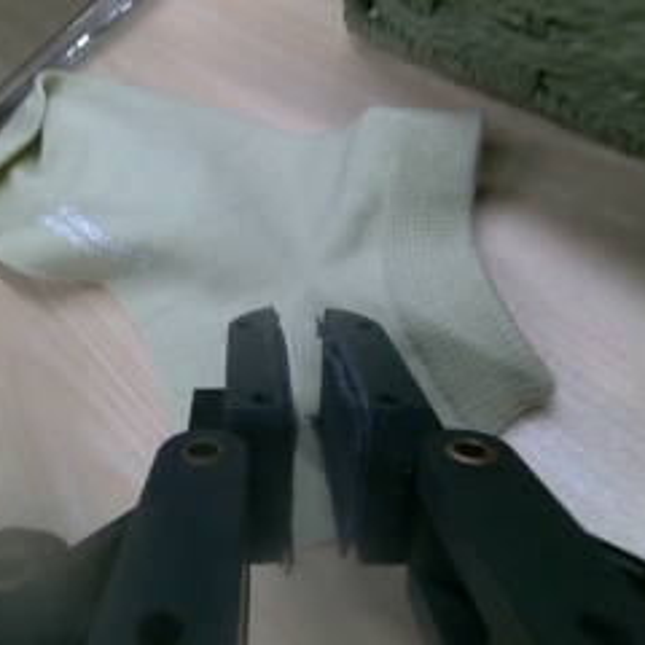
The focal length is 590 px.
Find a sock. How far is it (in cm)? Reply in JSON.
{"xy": [143, 194], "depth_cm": 16.6}
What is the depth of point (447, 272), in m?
0.112
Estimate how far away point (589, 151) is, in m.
0.124
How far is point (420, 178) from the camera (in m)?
0.128
